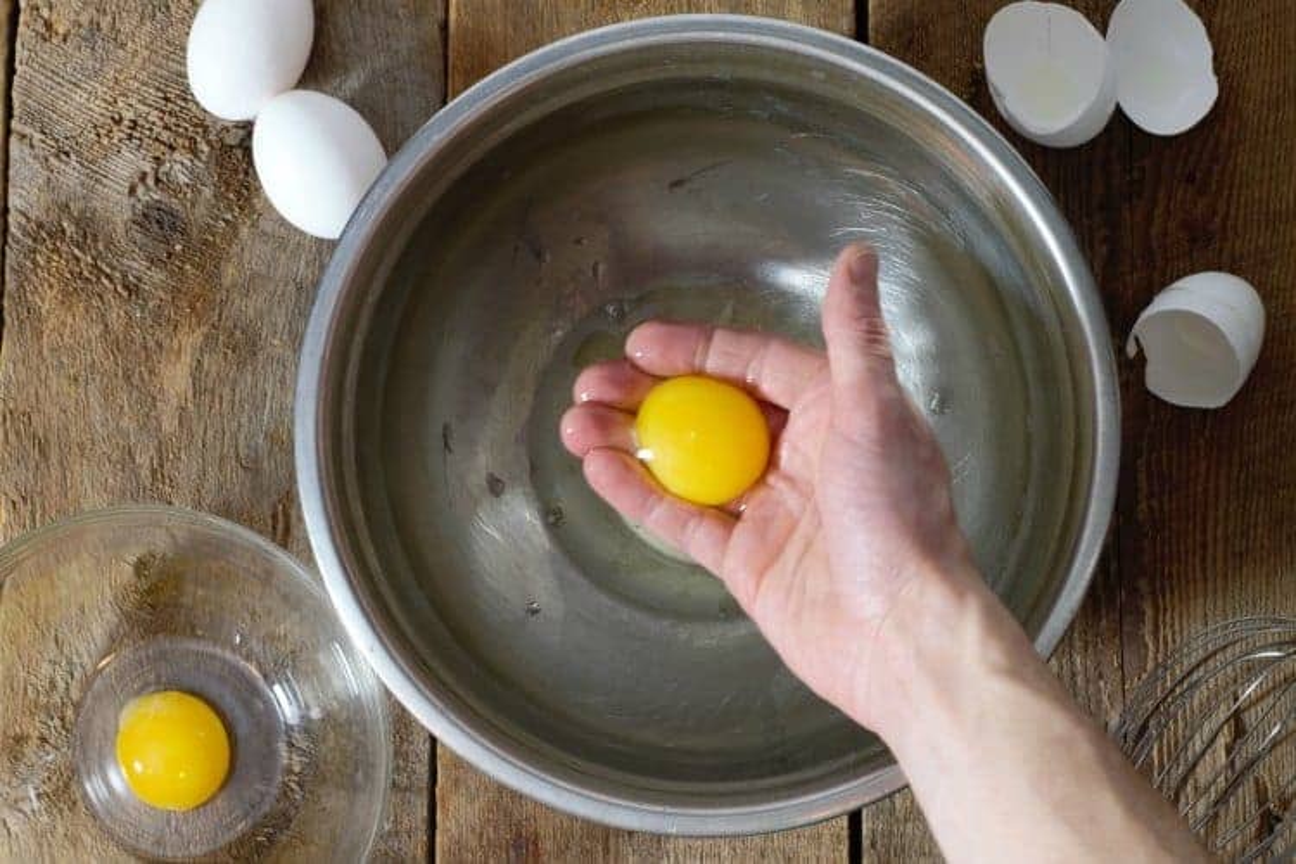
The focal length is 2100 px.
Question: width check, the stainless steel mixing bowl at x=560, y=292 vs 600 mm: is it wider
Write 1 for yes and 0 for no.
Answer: 0

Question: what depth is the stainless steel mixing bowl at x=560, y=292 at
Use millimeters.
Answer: 750

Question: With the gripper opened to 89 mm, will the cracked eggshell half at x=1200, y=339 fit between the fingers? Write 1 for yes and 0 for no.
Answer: 1

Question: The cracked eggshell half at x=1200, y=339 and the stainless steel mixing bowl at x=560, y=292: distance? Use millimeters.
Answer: 225

